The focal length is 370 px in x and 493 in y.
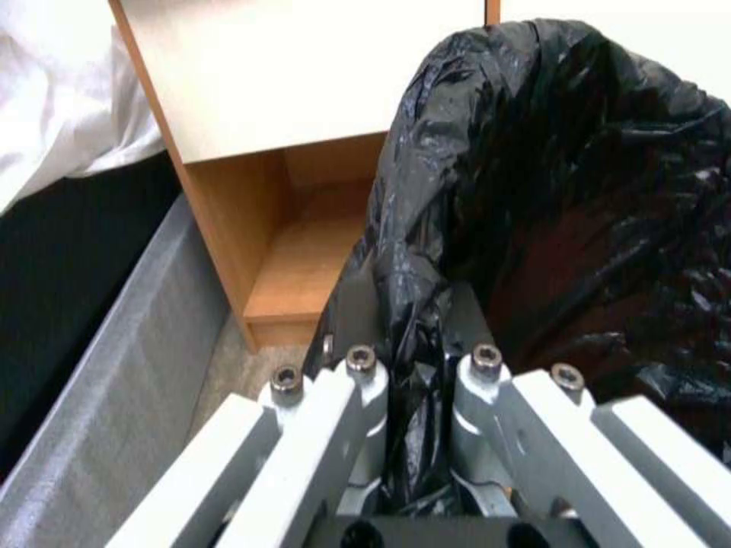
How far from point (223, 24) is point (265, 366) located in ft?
1.254

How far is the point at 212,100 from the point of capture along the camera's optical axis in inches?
16.44

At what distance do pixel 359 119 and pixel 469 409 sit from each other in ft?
1.143

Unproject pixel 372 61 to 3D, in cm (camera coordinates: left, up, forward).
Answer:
(-1.0, 16.4, 37.5)

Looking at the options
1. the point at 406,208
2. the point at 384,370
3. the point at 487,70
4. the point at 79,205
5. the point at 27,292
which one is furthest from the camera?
the point at 79,205

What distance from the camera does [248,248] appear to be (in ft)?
2.010

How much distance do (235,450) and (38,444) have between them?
42.0 cm

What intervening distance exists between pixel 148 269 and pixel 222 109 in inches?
8.56

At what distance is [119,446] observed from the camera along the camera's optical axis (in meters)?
0.414

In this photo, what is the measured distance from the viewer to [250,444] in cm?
7.9

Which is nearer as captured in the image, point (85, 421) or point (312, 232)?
point (85, 421)

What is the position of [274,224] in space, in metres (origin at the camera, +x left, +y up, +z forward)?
(0.169, 0.074, 0.708)

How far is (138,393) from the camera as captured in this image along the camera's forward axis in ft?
1.471

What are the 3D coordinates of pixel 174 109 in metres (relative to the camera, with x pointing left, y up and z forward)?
(0.219, 0.146, 0.429)

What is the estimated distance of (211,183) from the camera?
52.0 centimetres

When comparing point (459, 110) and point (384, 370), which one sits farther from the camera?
point (459, 110)

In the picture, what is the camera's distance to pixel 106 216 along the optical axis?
1.532ft

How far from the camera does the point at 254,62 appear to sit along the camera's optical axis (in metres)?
0.391

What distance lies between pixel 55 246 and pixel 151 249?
0.148 metres

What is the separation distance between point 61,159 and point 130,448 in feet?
0.812

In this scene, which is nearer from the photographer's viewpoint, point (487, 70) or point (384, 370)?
point (384, 370)

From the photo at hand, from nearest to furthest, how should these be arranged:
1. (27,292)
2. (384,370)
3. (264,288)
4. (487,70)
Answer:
(384,370) < (487,70) < (27,292) < (264,288)

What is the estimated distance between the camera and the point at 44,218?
0.382 m
